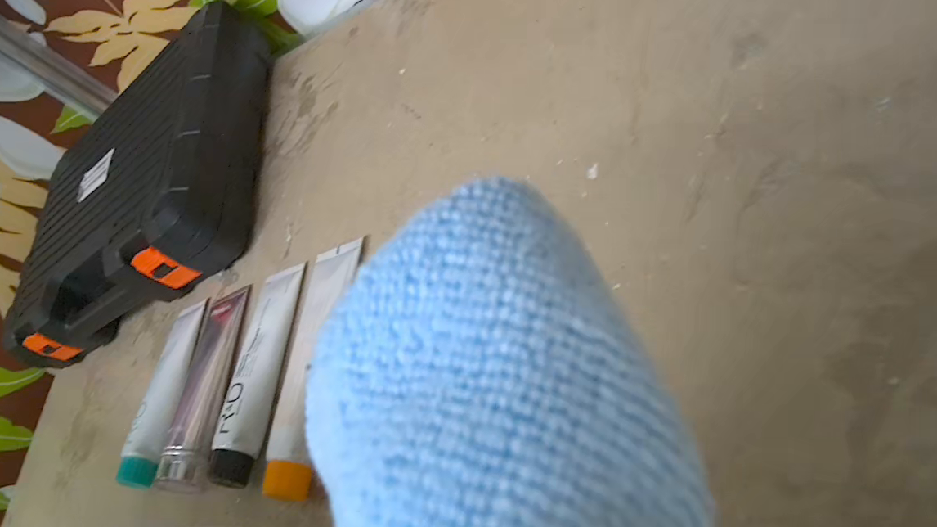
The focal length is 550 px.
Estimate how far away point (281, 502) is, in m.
0.367
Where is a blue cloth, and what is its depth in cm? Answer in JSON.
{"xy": [506, 460], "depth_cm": 5.6}
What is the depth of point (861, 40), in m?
0.234
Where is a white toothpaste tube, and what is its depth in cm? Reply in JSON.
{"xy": [146, 436], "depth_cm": 45.3}
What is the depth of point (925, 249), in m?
0.196
